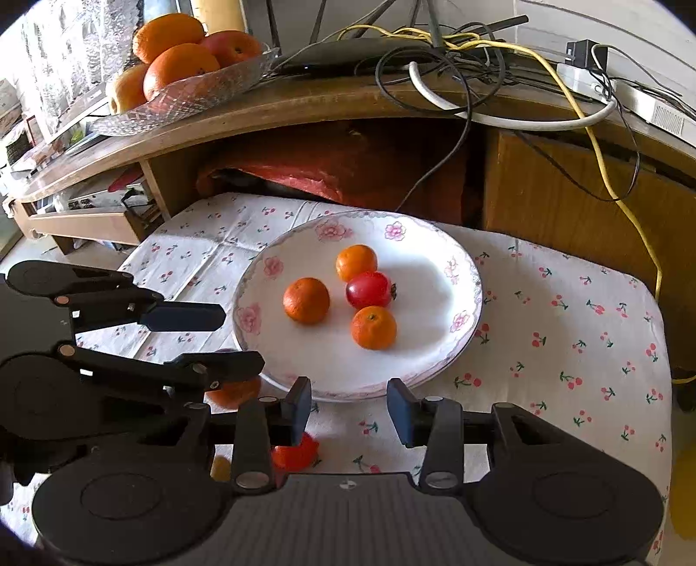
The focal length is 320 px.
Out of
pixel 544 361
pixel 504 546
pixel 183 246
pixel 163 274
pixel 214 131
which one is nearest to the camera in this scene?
pixel 504 546

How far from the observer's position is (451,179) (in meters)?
0.38

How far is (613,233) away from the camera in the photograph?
21.6 cm

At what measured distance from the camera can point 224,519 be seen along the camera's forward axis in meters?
0.04

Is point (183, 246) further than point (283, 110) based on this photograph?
Yes

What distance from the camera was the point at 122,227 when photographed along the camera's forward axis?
13.75 inches

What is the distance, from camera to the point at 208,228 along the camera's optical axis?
0.36 m

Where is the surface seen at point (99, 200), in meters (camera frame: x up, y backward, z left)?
(0.179, -0.401, 0.421)

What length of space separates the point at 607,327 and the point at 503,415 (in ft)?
0.67

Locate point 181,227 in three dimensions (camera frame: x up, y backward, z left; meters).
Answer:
(0.101, -0.365, 0.215)

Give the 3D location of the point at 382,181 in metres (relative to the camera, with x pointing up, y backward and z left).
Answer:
(0.143, -0.349, -0.037)

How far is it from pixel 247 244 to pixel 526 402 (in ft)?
0.98

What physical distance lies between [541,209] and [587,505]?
0.27 metres

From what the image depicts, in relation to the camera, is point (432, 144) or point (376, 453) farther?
point (432, 144)

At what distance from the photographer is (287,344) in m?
0.23

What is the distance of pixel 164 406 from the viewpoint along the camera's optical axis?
0.11 m

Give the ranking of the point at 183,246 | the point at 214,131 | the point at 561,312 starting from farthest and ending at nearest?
the point at 183,246, the point at 214,131, the point at 561,312

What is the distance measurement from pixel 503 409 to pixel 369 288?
15.6cm

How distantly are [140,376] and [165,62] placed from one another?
0.29 metres

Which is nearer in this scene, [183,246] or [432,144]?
[183,246]

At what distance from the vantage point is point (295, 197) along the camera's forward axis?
38.2 centimetres

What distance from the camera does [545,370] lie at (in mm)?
194
